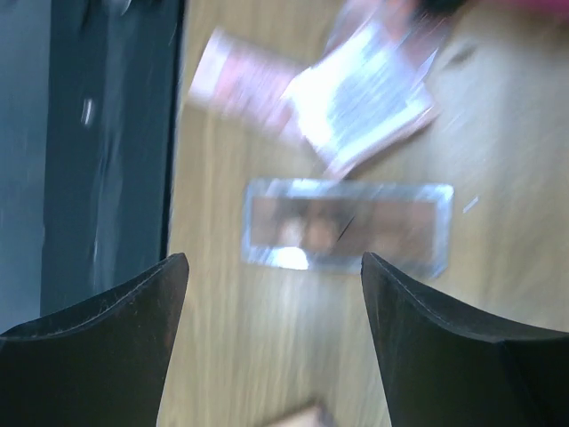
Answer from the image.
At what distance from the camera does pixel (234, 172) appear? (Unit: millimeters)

It's about 254 mm away.

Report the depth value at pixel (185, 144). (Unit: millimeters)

It's about 266 mm away.

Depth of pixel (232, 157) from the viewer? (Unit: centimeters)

I'd estimate 25.4 cm.

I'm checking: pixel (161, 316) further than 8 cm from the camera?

Yes

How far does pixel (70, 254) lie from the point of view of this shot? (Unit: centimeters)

It's roughly 30.4 cm from the lens.

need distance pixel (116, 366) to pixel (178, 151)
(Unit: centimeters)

Roughly 20.4 cm.

